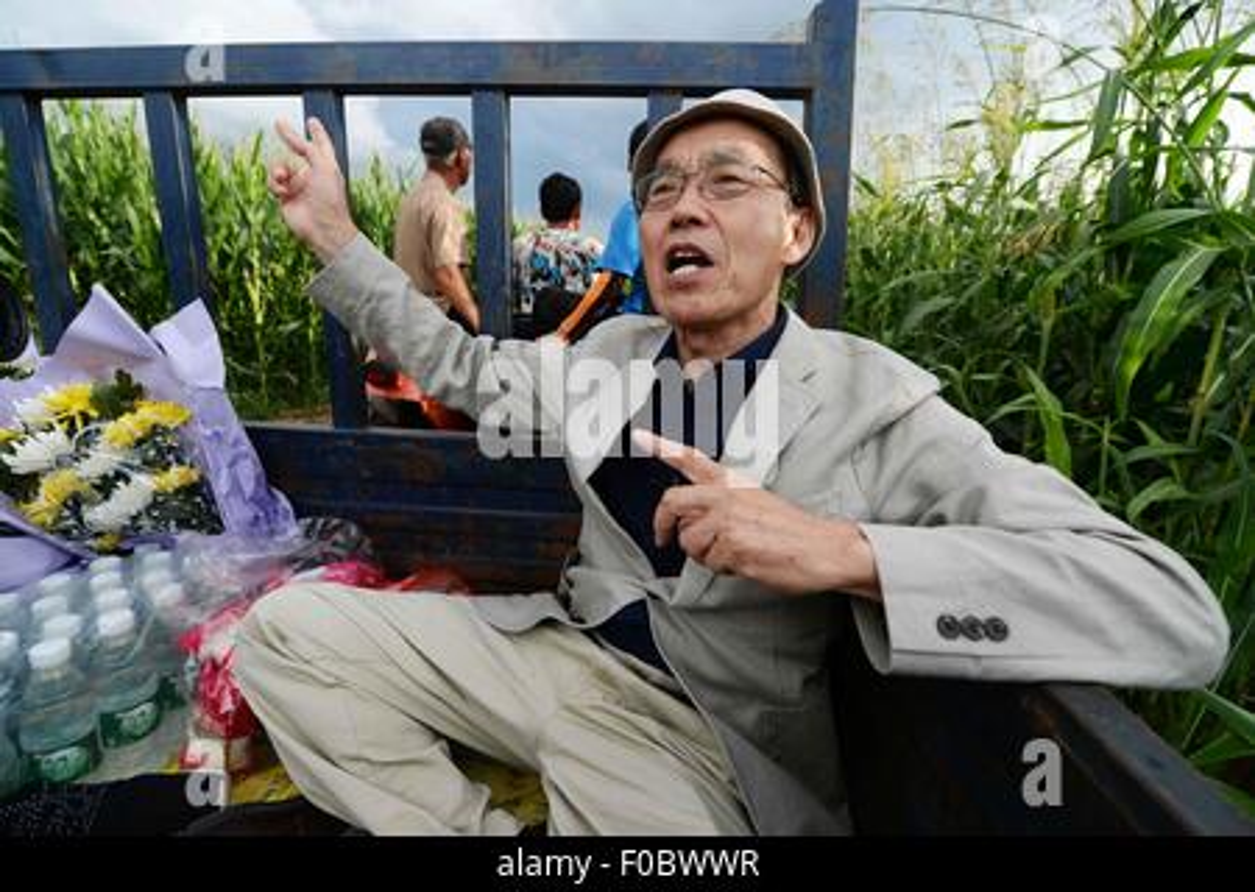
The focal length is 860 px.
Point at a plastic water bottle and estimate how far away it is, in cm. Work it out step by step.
Location: (124, 698)
Edges: (118, 611), (132, 776)
Span in the image = √((132 - 118)² + (776 - 611)²) = 166 px
Actual span ≈ 19.5 cm
Distance from the camera = focal length × actual span / span in the image = 860 × 19.5 / 166 = 101.0 cm
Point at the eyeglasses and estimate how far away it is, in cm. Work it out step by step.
Location: (706, 185)
Edges: (634, 190), (793, 188)
Span in the image = √((793 - 634)² + (190 - 188)²) = 159 px
Actual span ≈ 16.0 cm
Distance from the camera = focal length × actual span / span in the image = 860 × 16.0 / 159 = 86.5 cm
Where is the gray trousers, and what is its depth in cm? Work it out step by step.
Location: (475, 695)
Edges: (235, 662), (732, 784)
Span in the image = √((732 - 235)² + (784 - 662)²) = 512 px
Actual span ≈ 49.4 cm
Distance from the camera = focal length × actual span / span in the image = 860 × 49.4 / 512 = 83.0 cm
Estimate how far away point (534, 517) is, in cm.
114.3
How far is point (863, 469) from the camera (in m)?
0.766
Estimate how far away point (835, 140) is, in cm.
99.4
